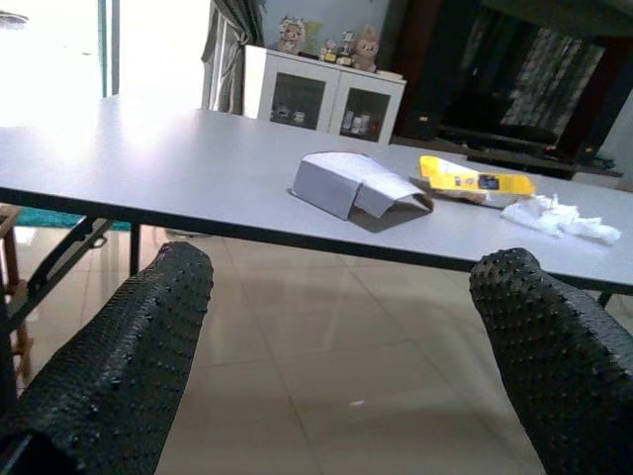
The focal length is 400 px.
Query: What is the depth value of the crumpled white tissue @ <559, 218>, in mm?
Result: 639mm
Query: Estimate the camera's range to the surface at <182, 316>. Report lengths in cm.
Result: 7.8cm
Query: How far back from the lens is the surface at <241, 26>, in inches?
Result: 65.1in
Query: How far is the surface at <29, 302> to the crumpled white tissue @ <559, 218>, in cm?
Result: 82.3cm
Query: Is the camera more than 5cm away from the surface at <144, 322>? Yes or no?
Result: yes
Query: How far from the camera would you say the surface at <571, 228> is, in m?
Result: 0.626m
